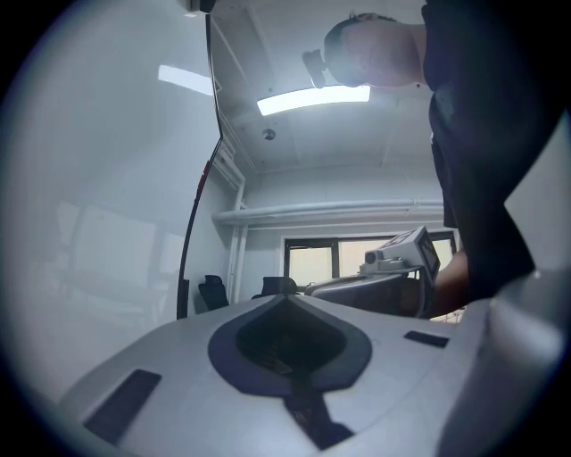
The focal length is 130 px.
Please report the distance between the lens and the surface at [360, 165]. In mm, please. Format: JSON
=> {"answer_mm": 2343}
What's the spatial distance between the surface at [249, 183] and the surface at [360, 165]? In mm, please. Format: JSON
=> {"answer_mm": 2289}
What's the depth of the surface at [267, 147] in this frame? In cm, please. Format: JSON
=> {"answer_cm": 233.6}
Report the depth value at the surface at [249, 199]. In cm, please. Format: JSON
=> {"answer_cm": 255.9}
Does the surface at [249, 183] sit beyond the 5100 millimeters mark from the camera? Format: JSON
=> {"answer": false}
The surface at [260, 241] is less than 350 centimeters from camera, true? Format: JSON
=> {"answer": true}
